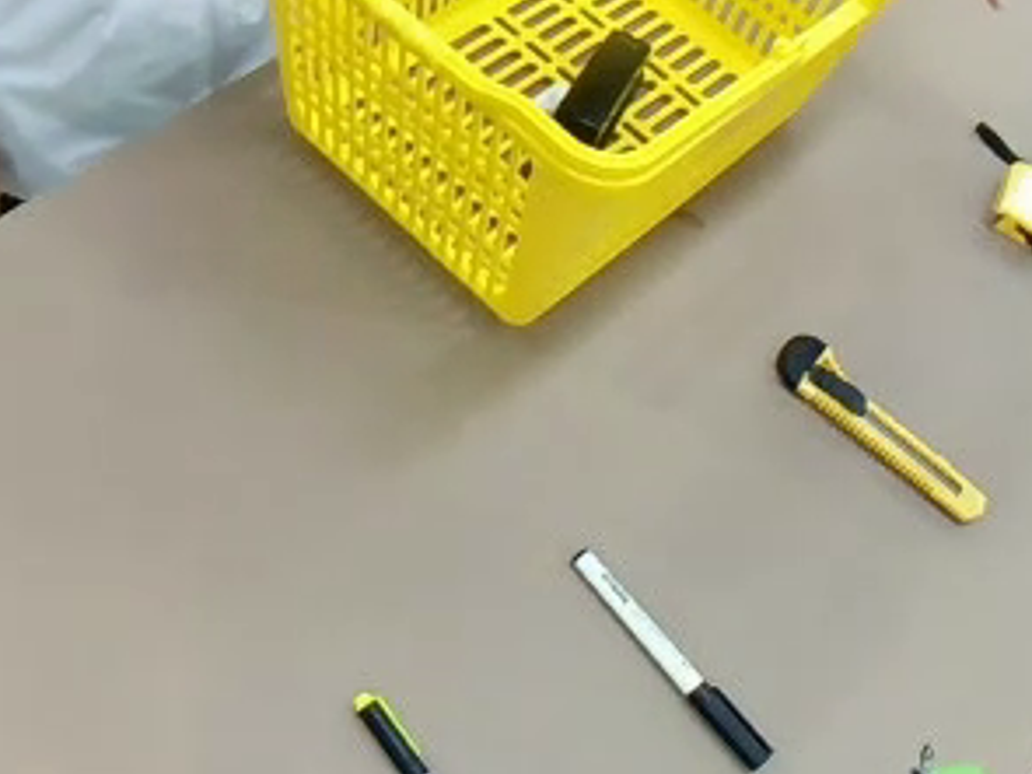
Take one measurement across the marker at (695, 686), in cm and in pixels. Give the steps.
True size ≈ 13.5 cm
Endpoints: (578, 554), (762, 761)
Size in pixels = √((762 - 578)² + (761 - 554)²) = 277 px
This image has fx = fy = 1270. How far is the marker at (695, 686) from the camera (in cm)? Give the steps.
Distance from the camera = focal length × true size / size in pixels = 1270 × 13.5 / 277 = 61.9 cm
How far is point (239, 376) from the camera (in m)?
0.64
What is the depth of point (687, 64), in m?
0.78
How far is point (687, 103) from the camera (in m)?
0.77
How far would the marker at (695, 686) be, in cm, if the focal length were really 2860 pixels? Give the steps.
Distance from the camera = focal length × true size / size in pixels = 2860 × 13.5 / 277 = 139.4 cm
